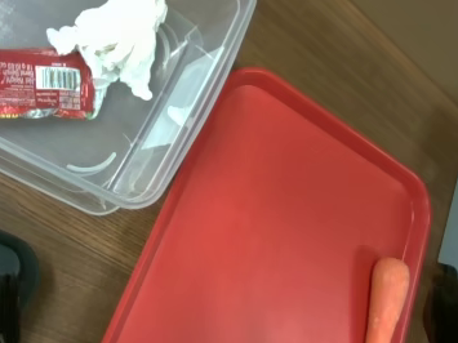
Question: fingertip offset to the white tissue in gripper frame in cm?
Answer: left 8.3, up 1.1, forward 24.3

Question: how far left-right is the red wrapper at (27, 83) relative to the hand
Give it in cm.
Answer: left 13.8

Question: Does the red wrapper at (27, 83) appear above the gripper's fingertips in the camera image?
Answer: yes

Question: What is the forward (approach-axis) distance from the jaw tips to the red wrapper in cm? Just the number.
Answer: 21.2

